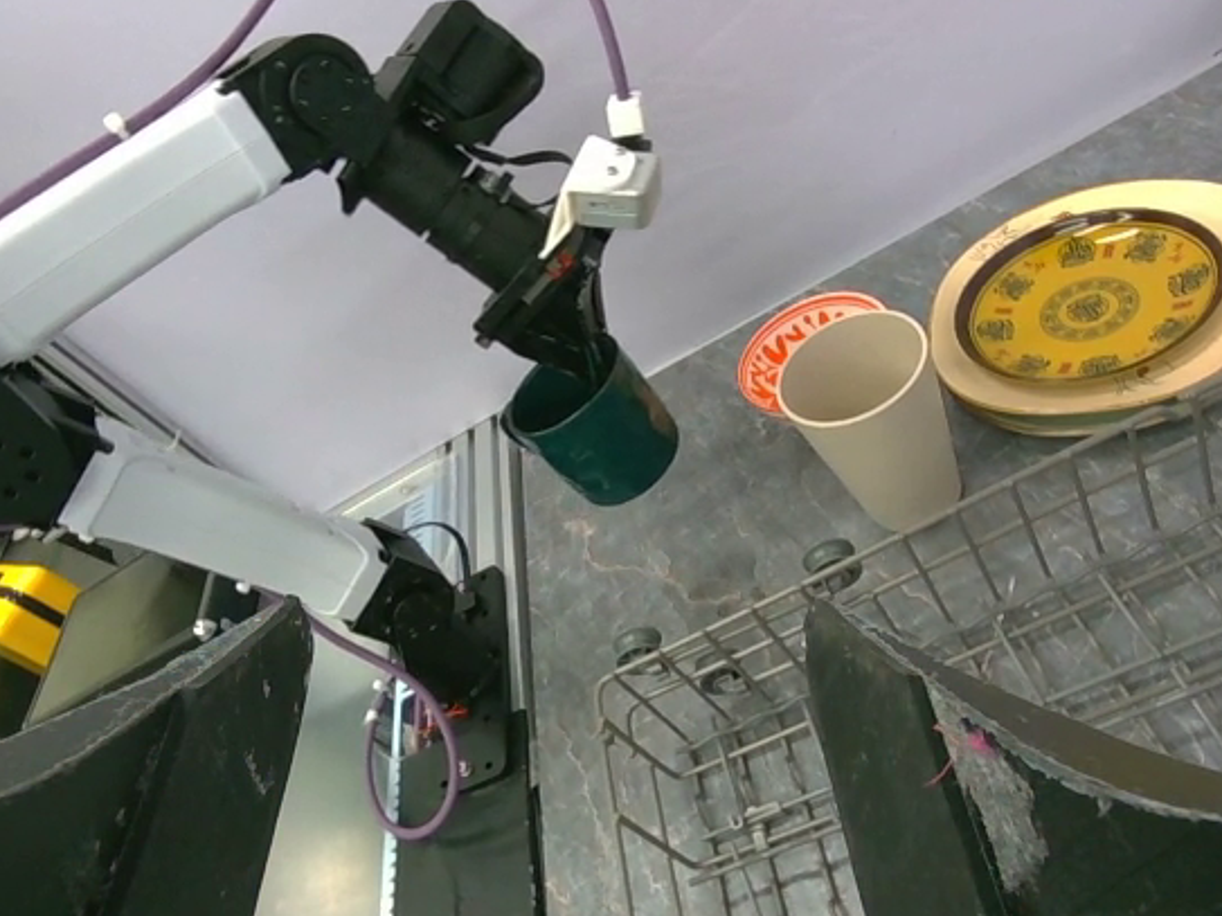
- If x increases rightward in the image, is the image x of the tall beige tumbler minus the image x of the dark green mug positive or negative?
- positive
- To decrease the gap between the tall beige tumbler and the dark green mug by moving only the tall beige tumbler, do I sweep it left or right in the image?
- left
